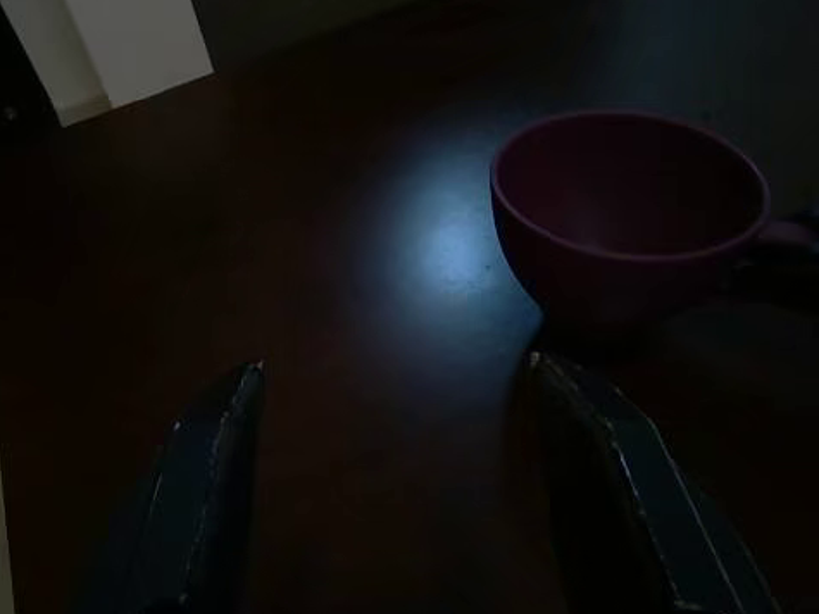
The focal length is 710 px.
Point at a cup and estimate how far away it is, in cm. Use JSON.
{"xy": [628, 207], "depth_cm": 29.6}
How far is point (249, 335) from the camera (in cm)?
30.4
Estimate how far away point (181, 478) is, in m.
0.077
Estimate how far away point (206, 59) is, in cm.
86.8
